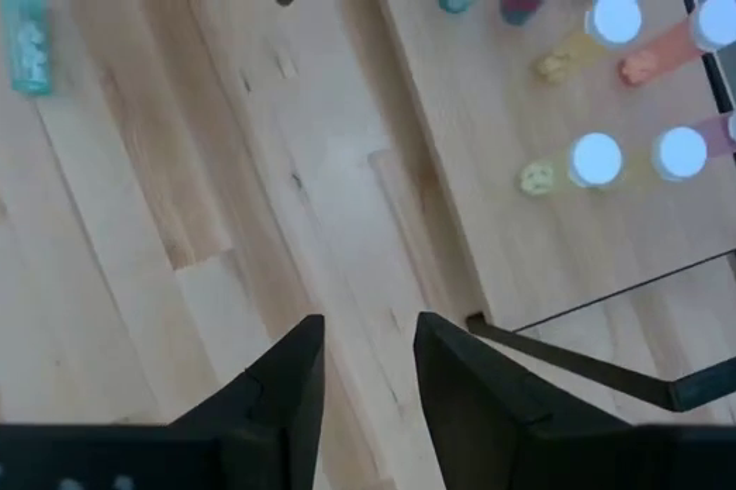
To remove the white cap at (x=595, y=154) from the shot by discarding one half, left or right, which half goes?
Right.
Split the photo with one vertical cut so the white cap at (x=595, y=154) and the small bottle at (x=708, y=30) land in different parts: is the small bottle at (x=708, y=30) in the left or right part?
Right.
If this photo were flipped upside down, would the small bottle at (x=708, y=30) appear below the white cap at (x=595, y=154)?
Yes.
